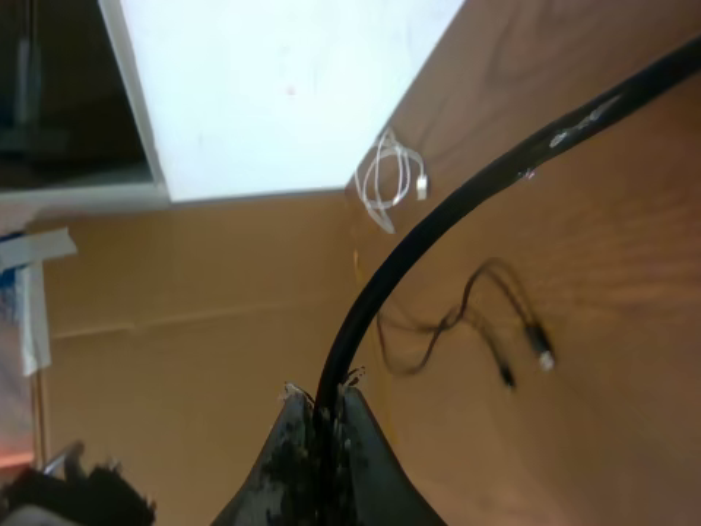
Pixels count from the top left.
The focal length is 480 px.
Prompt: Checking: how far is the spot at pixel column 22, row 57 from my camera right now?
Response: 72.1 cm

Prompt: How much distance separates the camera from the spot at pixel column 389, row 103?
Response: 69.2 cm

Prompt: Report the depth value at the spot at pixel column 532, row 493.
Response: 50.0 cm

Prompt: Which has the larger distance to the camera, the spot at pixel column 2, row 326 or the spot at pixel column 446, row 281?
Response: the spot at pixel column 2, row 326

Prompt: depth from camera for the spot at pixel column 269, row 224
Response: 93.0 cm

